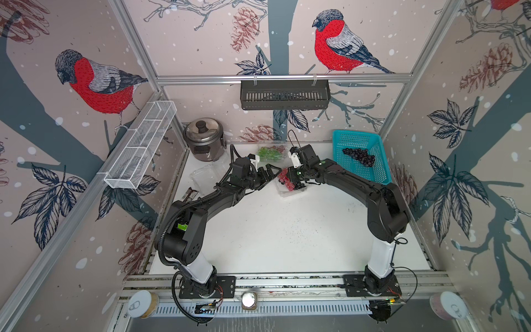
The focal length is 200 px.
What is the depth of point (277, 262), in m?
0.82
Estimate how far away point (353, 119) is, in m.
1.16
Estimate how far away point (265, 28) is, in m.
0.82
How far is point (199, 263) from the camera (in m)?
0.57
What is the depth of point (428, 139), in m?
0.84
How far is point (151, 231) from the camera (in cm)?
94.0
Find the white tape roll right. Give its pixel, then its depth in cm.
(446, 305), 66.5 cm
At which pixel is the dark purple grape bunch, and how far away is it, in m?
(362, 155), 1.117 m
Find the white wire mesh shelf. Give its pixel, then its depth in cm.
(126, 169), 72.1 cm
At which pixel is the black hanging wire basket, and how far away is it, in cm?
(264, 96), 108.3 cm
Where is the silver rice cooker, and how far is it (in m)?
(205, 138), 1.018 m
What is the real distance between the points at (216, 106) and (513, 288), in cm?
128.7
